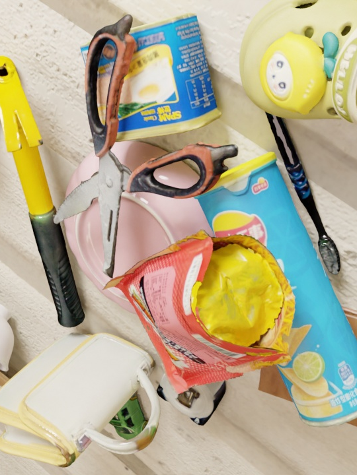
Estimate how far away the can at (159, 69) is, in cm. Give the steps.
Edge pixels: (96, 95), (209, 68)
Physical span across the view ≈ 9.3 cm
Apparent span = √((209 − 96)² + (95 − 68)²) = 116 px
Focal length ≈ 610 px
Depth = focal length × physical span ÷ apparent span = 610 × 9.3 ÷ 116 = 48.9 cm
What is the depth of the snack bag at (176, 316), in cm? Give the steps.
Edge pixels: (150, 339), (283, 271)
Physical span across the view ≈ 12.2 cm
Apparent span = √((283 − 150)² + (339 − 271)²) = 149 px
Depth = focal length × physical span ÷ apparent span = 610 × 12.2 ÷ 149 = 49.9 cm
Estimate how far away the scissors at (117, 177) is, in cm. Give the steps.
Edge pixels: (103, 270), (237, 147)
Physical span across the view ≈ 14.6 cm
Apparent span = √((237 − 103)² + (270 − 147)²) = 182 px
Depth = focal length × physical span ÷ apparent span = 610 × 14.6 ÷ 182 = 48.9 cm
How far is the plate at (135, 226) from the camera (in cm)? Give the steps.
Edge pixels: (193, 162), (85, 275)
Physical span across the view ≈ 15.2 cm
Apparent span = √((193 − 85)² + (275 − 162)²) = 156 px
Depth = focal length × physical span ÷ apparent span = 610 × 15.2 ÷ 156 = 59.4 cm
